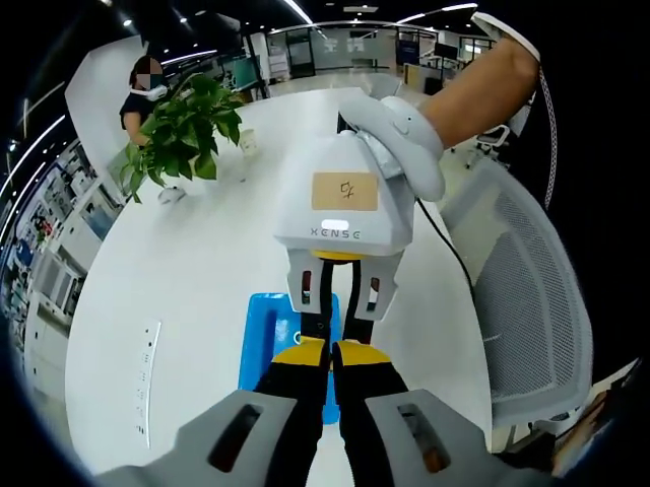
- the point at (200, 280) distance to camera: 14 inches
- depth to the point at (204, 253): 16 inches
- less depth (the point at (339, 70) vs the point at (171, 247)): the point at (171, 247)
